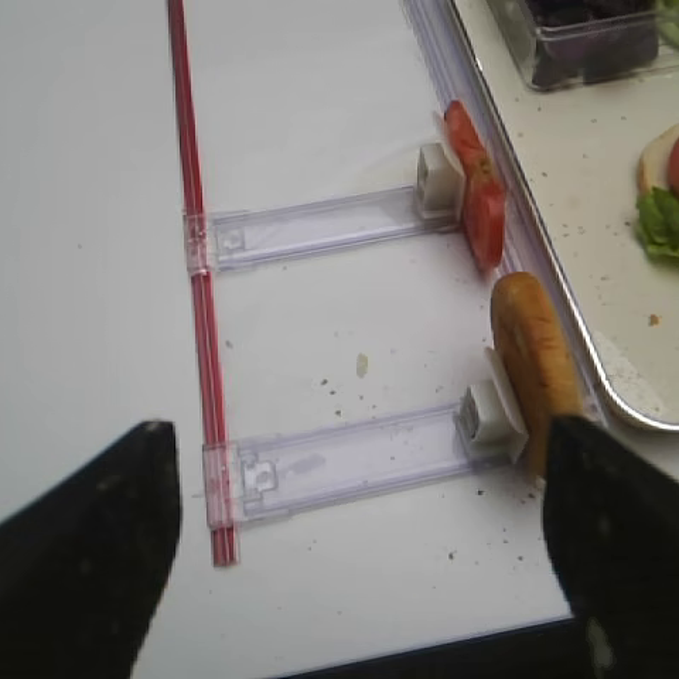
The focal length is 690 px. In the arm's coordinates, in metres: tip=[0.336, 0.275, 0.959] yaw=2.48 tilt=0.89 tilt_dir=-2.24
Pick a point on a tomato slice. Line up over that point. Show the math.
Tomato slice: at (484, 197)
Spot straight below the gripper: (357, 608)
Error right in the image ≈ 0.064 m
Error up in the image ≈ 0.179 m
Image right, in the arm's axes = (cos(yaw), sin(yaw)) = (cos(2.48), sin(2.48)) = (-0.789, 0.614)
Image up, in the arm's axes = (-sin(yaw), cos(yaw)) = (-0.614, -0.789)
Move = error right × image right + error up × image up = 0.064 × (-0.789, 0.614) + 0.179 × (-0.614, -0.789) = (-0.160, -0.102) m
Goal = tip + move = (0.336, 0.275) + (-0.160, -0.102) = (0.176, 0.173) m
Length of the move = √((-0.160)² + (-0.102)²) = 0.190 m
Lined up already (within 0.02 m)? 0.190 ≥ 0.02, so no
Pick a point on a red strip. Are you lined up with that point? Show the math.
Red strip: at (204, 297)
Spot straight below the gripper: (357, 608)
Error right in the image ≈ -0.081 m
Error up in the image ≈ 0.156 m
Image right, in the arm's axes = (cos(yaw), sin(yaw)) = (cos(2.48), sin(2.48)) = (-0.789, 0.614)
Image up, in the arm's axes = (-sin(yaw), cos(yaw)) = (-0.614, -0.789)
Move = error right × image right + error up × image up = -0.081 × (-0.789, 0.614) + 0.156 × (-0.614, -0.789) = (-0.032, -0.173) m
Goal = tip + move = (0.336, 0.275) + (-0.032, -0.173) = (0.304, 0.102) m
Length of the move = √((-0.032)² + (-0.173)²) = 0.176 m
Lined up (within 0.02 m)? 0.176 ≥ 0.02, so no
